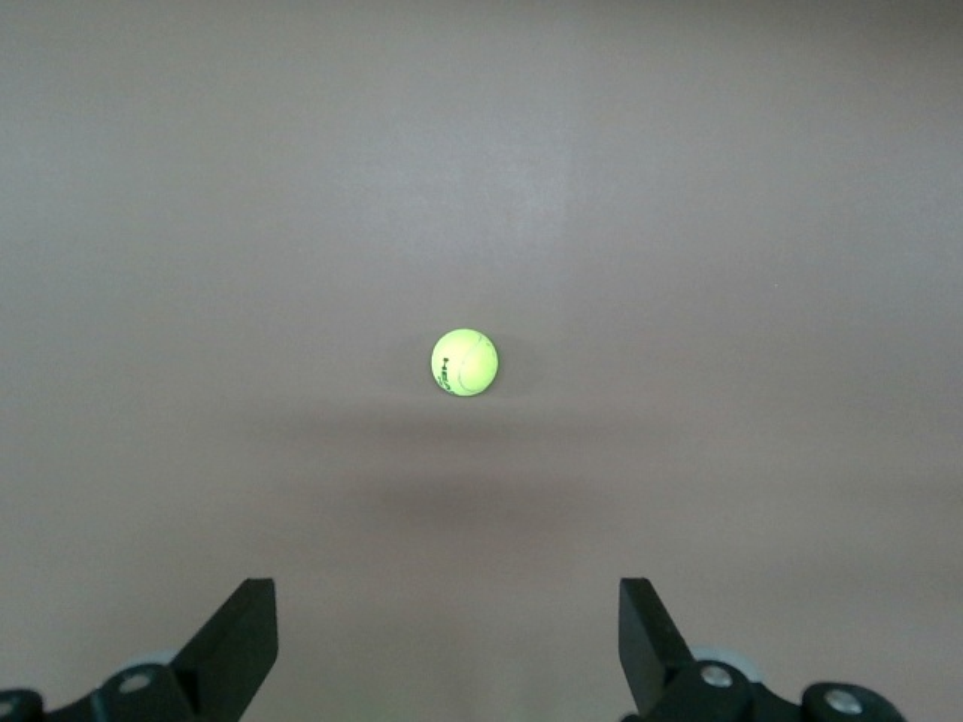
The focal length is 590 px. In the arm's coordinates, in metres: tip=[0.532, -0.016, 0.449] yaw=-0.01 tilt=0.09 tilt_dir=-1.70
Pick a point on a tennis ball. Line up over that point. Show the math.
Tennis ball: pixel (462, 357)
Going straight down, the gripper lands at: (479, 358)
Offset right in the picture: about -0.016 m
Offset up in the picture: about 0.003 m
Picture right, in the arm's axes = (cos(yaw), sin(yaw)) = (cos(-0.01), sin(-0.01)) = (1.000, -0.010)
Picture up, in the arm's axes = (-sin(yaw), cos(yaw)) = (0.010, 1.000)
Move = offset right * picture right + offset up * picture up = -0.016 * (1.000, -0.010) + 0.003 * (0.010, 1.000) = (-0.016, 0.003) m
Goal = tip + move = (0.532, -0.016) + (-0.016, 0.003) = (0.516, -0.013) m
Distance to move = sqrt((-0.016)^2 + 0.003^2) = 0.016 m
Lined up before the move (within 0.02 m)? 0.016 < 0.02, so yes
